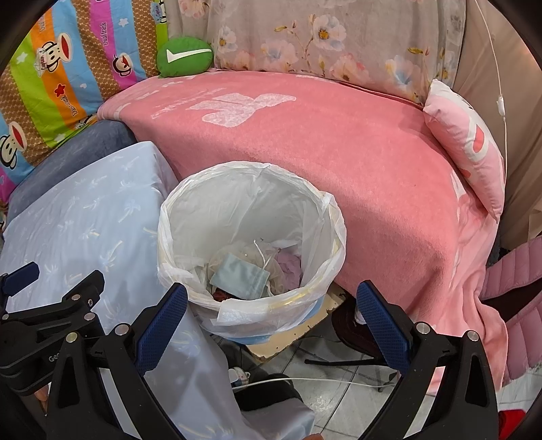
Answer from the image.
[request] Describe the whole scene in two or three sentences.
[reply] It's a bedroom seen from above, with a bed under a pink cover and a pale blue draped surface on the left. A lined trash bin with a few crumpled scraps inside sits in the middle, with black gripper parts in the foreground. Floral curtains hang at the back, and a colorful striped cloth with cartoon faces is at the upper left.
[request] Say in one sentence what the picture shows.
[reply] A black gripper is held over a bin with a white plastic liner and some trash in it, next to a bed with a pink cover and a surface draped in pale blue cloth.
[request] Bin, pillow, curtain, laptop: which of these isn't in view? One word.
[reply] Laptop
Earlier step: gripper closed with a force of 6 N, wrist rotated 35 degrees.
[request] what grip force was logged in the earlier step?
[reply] 6 N
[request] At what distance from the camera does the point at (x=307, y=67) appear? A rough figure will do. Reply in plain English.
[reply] The range from the camera to the point at (x=307, y=67) is 74 cm.
